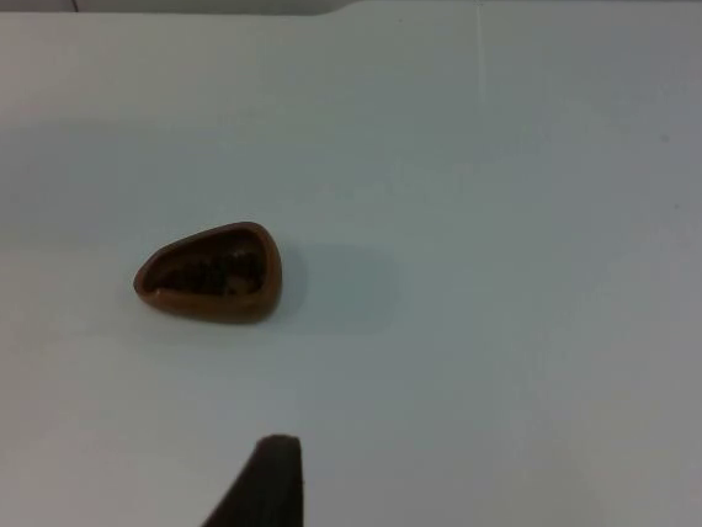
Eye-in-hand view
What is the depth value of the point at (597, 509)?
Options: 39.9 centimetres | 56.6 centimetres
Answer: 39.9 centimetres
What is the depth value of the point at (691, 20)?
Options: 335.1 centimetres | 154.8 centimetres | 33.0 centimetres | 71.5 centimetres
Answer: 71.5 centimetres
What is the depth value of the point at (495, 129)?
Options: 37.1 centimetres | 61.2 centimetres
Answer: 61.2 centimetres
